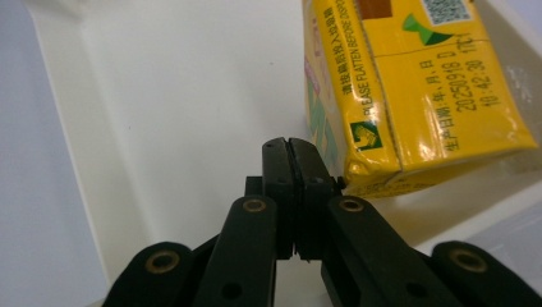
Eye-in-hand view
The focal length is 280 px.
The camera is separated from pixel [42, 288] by 0.182 metres.
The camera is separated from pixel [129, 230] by 0.168 metres.
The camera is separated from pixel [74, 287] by 0.178 metres.
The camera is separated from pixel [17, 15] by 0.251 metres.
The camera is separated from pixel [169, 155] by 0.188 metres.
